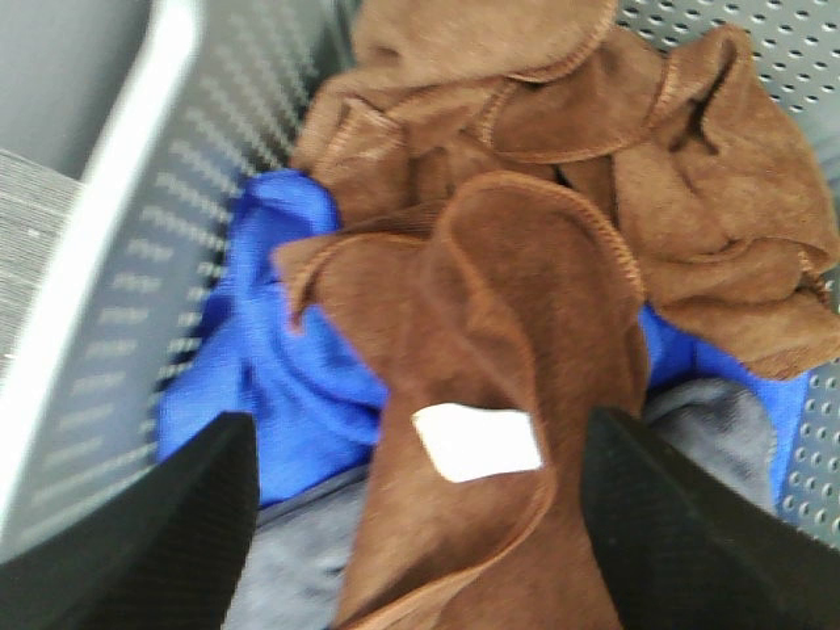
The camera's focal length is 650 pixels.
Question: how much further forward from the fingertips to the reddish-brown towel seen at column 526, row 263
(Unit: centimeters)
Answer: The approach-axis offset between the TCP and the reddish-brown towel seen at column 526, row 263 is 10.8 cm.

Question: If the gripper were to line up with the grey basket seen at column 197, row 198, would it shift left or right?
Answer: The grey basket seen at column 197, row 198 is positioned to the gripper's left.

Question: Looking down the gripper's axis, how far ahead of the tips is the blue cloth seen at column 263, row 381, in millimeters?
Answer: In the gripper's forward direction, the gap from the tips to the blue cloth seen at column 263, row 381 measures 111 mm.

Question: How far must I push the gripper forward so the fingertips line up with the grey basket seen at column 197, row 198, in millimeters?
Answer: The approach depth from the fingertips to the grey basket seen at column 197, row 198 is about 109 mm.

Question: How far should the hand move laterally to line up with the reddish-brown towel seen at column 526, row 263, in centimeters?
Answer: The side-to-side move that centers the gripper on the reddish-brown towel seen at column 526, row 263 is 3.9 cm right.

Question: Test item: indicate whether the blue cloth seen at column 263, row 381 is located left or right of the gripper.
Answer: From the hand's current position, the blue cloth seen at column 263, row 381 is to the left.

